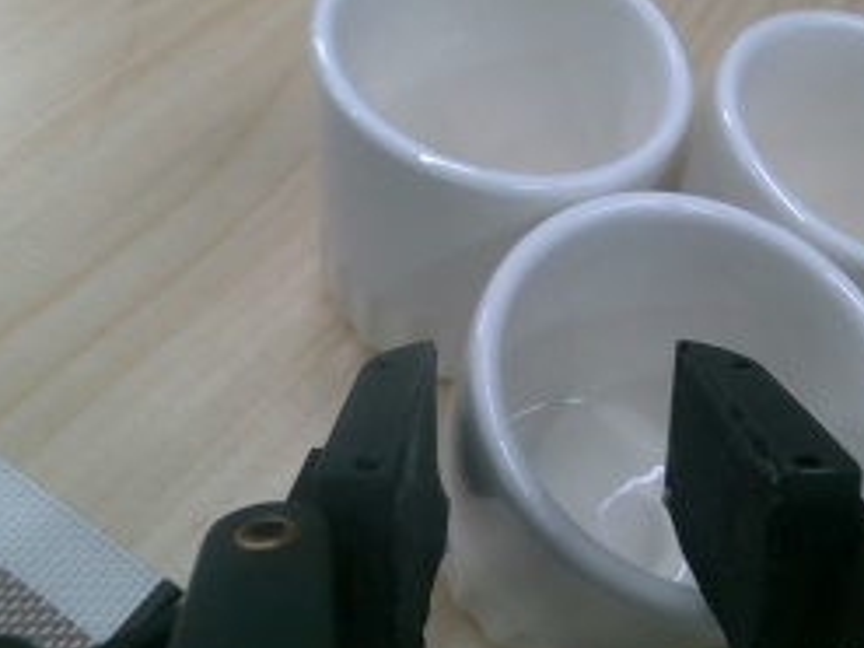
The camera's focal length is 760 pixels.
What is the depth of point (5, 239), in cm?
16.7
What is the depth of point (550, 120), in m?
0.157
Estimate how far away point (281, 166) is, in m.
0.190
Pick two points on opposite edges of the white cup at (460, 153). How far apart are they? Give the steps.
True size ~ 5.8 cm
Endpoints: (322, 161), (678, 142)
Size in pixels = sqrt((678 - 322)**2 + (161 - 142)**2) = 357 px
